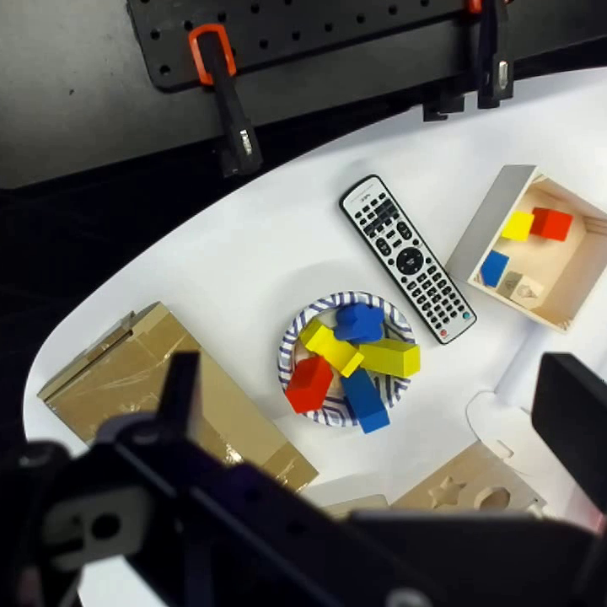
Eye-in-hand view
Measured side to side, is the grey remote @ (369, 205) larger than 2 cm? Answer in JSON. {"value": true}
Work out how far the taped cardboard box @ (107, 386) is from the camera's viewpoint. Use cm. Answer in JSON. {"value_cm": 61.3}
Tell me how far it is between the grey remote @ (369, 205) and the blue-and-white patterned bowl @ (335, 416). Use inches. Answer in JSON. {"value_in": 9.1}
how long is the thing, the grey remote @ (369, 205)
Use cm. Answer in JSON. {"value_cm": 20.4}
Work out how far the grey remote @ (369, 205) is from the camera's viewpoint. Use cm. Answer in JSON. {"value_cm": 63.8}
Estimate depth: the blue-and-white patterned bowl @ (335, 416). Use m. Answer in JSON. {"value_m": 0.677}
